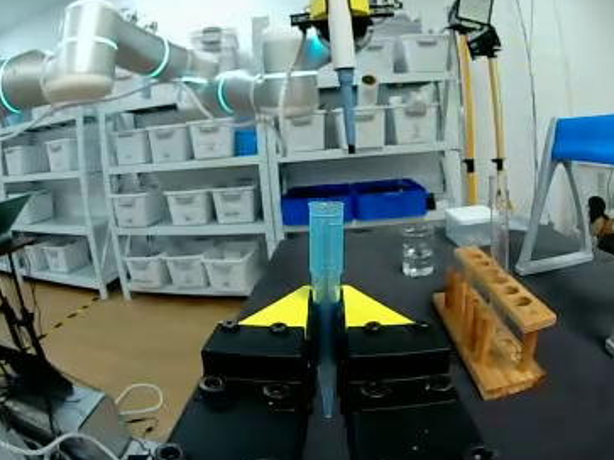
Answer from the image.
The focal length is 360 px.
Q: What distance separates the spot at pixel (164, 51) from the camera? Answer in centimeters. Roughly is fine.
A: 68cm.
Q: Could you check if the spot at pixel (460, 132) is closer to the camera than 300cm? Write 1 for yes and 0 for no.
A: 1
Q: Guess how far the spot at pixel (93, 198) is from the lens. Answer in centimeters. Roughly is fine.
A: 269cm.
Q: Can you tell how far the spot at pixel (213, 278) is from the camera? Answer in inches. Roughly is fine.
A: 88in.
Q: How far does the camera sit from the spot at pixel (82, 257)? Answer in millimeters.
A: 2686mm.
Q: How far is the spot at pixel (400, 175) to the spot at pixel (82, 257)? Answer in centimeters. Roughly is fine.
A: 274cm.
